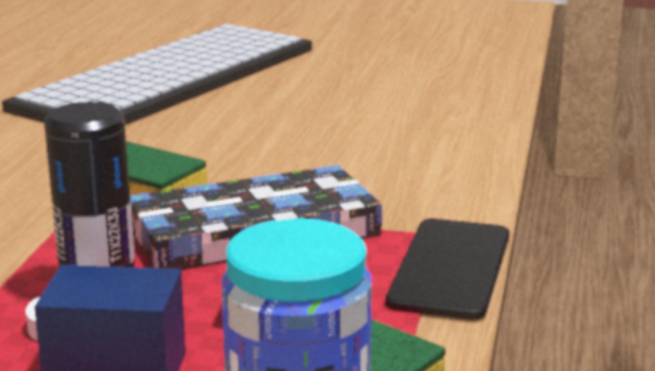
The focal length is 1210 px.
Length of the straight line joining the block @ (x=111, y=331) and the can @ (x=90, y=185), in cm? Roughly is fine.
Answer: approx 13 cm
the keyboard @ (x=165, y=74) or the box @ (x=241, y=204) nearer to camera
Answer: The box sits closer.
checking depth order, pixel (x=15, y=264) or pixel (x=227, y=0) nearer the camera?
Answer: Pixel (x=15, y=264).
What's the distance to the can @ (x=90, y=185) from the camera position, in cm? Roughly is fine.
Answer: About 81 cm from the camera.
